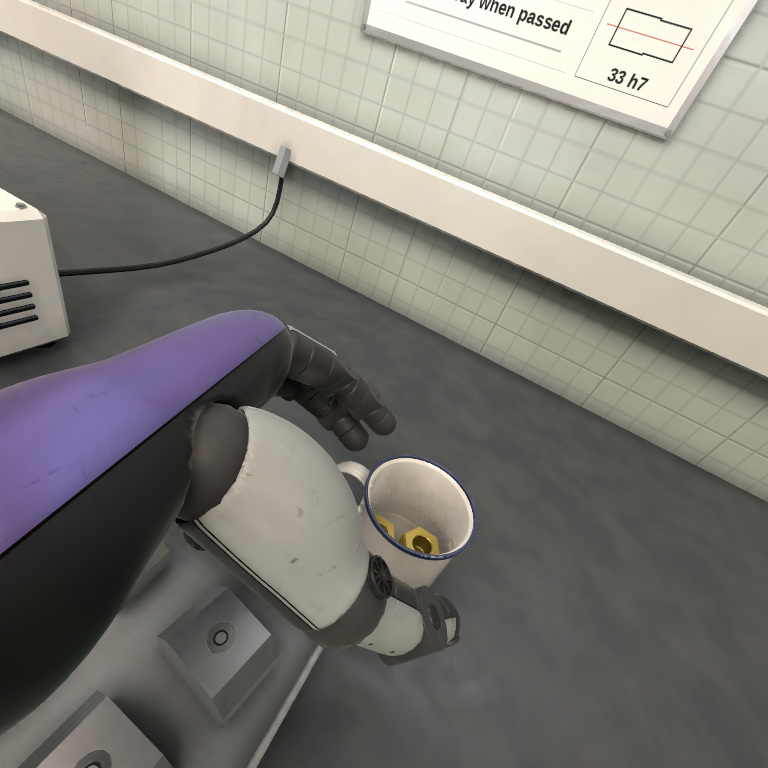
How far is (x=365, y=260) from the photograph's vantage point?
0.699 metres

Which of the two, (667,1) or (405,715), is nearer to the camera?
(405,715)

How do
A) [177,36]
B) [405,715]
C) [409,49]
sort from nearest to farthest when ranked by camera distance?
[405,715] < [409,49] < [177,36]

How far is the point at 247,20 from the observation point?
0.606 meters

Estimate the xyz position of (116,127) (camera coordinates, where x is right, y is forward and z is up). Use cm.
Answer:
(-56.7, 81.1, 54.4)

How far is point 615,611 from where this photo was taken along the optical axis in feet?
1.162

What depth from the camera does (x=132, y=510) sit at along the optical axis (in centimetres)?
8.8

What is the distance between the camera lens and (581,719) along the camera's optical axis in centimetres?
27.6

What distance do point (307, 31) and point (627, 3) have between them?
42.9 cm

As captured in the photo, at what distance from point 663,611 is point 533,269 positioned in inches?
16.73

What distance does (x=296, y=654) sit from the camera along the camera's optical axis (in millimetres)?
251

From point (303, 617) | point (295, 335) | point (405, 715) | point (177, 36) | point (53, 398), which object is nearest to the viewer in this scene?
point (53, 398)

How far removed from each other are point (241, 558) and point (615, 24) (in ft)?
2.092

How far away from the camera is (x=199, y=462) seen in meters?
0.113

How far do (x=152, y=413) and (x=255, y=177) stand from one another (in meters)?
0.758

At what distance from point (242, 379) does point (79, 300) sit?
46.4 cm

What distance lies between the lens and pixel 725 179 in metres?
0.455

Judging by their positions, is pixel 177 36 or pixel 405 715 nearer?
pixel 405 715

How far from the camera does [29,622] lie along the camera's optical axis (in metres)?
0.070

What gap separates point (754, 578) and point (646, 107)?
1.858 ft

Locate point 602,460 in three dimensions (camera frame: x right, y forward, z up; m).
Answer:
(0.308, 0.540, -0.108)

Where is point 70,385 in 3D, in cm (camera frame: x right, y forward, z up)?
(-7.7, 9.5, 0.0)

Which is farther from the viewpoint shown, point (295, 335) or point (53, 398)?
point (295, 335)
